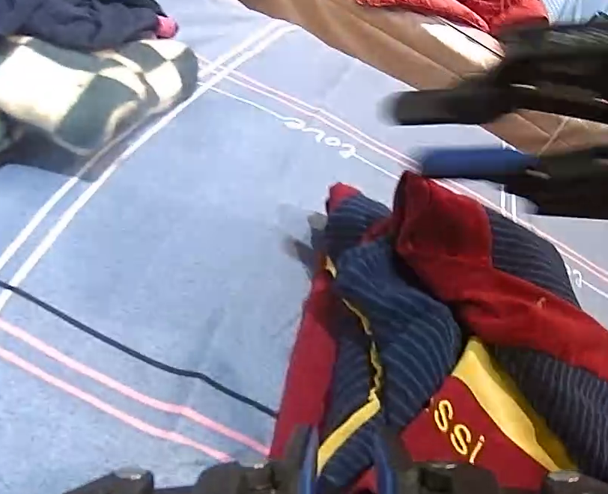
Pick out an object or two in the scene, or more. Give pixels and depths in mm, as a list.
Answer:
- blue bedsheet (39, 273): 256 mm

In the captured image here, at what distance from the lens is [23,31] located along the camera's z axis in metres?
0.288

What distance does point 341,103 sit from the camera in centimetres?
54.4

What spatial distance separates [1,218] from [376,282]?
0.678ft

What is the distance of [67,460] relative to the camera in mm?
196

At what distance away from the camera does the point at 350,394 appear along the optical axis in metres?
0.257

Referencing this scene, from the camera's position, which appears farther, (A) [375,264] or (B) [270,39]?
(B) [270,39]

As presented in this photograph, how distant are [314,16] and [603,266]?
965mm

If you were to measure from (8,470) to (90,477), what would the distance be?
0.034 meters

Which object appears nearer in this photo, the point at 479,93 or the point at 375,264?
the point at 479,93

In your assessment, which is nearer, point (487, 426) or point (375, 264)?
point (487, 426)

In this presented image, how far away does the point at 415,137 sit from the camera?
21.78 inches

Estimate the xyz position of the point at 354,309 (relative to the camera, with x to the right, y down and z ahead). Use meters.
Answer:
(0.027, 0.033, 0.293)

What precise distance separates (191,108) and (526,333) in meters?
0.305

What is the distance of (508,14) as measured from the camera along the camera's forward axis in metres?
1.238

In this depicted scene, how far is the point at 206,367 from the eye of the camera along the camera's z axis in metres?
0.260

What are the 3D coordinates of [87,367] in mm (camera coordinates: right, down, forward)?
(-98, 52, 231)

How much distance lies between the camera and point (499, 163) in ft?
0.828
